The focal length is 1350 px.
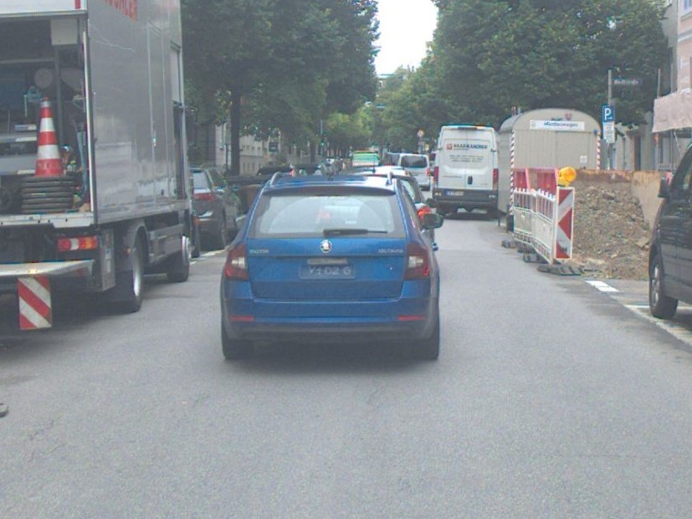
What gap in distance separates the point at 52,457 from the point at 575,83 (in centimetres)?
3968

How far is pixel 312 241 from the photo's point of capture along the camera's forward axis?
9.92 m

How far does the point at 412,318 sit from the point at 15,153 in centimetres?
647

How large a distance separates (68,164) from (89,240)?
717mm

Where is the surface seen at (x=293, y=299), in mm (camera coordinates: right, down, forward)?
(-384, 277, 9939)

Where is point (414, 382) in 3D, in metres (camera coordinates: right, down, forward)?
(0.50, 0.84, 9.78)

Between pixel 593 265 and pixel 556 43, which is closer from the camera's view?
pixel 593 265

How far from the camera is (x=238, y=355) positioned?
1079 centimetres

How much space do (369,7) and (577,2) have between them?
772 cm

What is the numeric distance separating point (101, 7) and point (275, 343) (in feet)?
13.1

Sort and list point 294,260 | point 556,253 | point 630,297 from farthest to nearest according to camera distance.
point 556,253
point 630,297
point 294,260

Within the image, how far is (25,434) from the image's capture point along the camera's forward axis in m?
8.19

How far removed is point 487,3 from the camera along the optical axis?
146 feet

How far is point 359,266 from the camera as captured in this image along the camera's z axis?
10.0 m

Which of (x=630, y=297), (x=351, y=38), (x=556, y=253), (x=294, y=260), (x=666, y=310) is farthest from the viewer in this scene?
(x=351, y=38)

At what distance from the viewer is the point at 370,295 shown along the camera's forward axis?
392 inches

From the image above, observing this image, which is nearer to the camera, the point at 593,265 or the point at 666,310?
the point at 666,310

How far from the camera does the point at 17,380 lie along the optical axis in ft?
33.9

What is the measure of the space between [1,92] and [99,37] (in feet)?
8.37

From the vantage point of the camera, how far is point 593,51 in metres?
45.3

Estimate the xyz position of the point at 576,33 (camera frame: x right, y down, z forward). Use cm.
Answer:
(765, -712, 4418)

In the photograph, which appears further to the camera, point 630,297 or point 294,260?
point 630,297

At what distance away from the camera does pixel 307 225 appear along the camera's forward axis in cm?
1205
